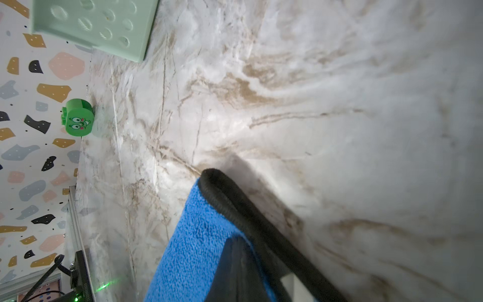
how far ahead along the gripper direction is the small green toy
243 millimetres
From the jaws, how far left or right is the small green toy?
left: 301 millimetres
